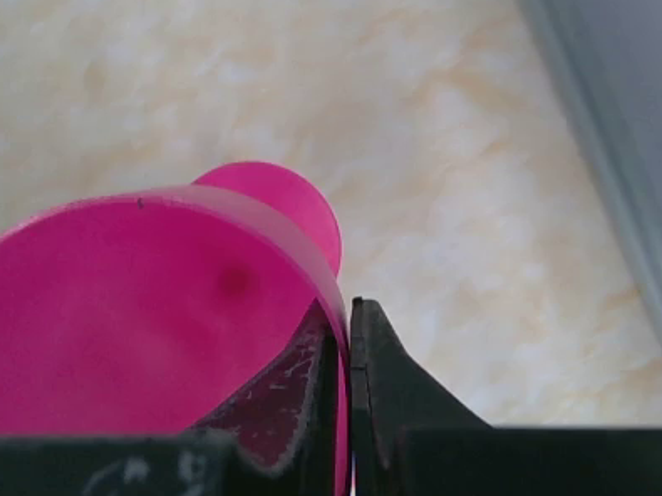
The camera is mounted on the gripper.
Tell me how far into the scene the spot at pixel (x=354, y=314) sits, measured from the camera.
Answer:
5.1 inches
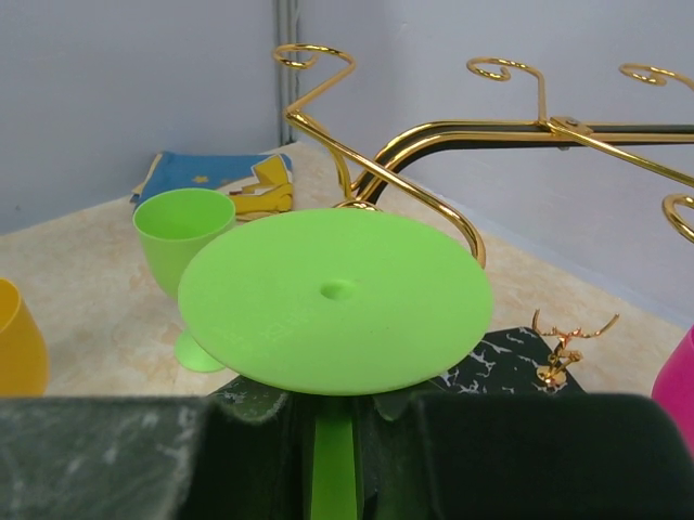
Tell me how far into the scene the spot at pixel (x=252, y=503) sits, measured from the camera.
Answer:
2.0 inches
